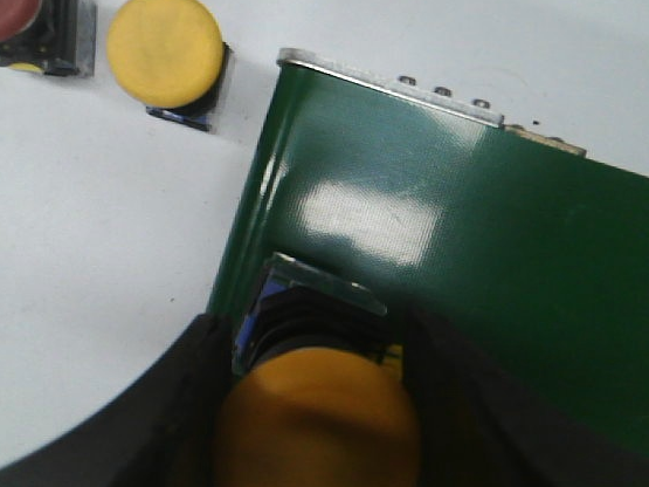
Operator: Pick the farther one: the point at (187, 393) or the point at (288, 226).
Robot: point at (288, 226)
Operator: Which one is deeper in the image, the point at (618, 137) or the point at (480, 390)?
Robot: point at (618, 137)
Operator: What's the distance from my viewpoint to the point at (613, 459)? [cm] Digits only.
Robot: 7.2
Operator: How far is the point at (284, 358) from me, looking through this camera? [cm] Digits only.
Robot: 11.0
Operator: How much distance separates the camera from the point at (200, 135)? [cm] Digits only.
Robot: 26.1
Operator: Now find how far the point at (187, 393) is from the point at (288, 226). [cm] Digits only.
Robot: 11.2
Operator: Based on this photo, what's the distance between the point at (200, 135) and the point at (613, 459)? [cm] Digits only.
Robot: 22.3
